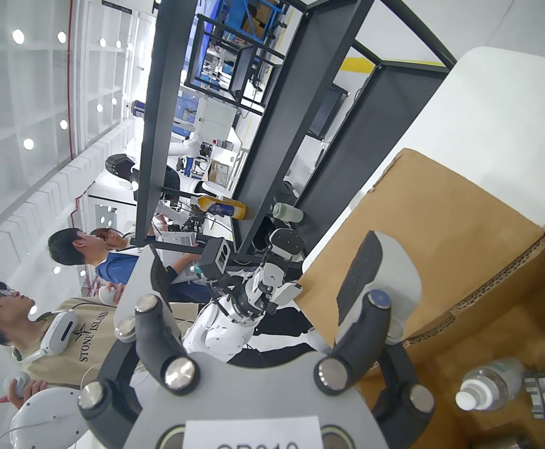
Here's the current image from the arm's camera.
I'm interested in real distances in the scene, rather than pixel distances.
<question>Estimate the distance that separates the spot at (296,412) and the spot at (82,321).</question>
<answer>About 113.0 centimetres apart.</answer>
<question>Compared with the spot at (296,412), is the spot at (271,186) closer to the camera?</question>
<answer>Nope</answer>
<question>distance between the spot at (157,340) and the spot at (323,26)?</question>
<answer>Somewhere around 71.5 centimetres.</answer>
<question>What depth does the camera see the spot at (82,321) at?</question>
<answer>81.0 centimetres, roughly.</answer>
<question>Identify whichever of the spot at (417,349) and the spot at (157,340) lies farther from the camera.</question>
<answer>The farther one is the spot at (417,349).</answer>
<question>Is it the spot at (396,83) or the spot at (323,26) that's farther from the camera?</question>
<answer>The spot at (396,83) is deeper.</answer>
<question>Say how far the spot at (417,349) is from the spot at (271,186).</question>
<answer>Around 47.6 centimetres, point to point.</answer>
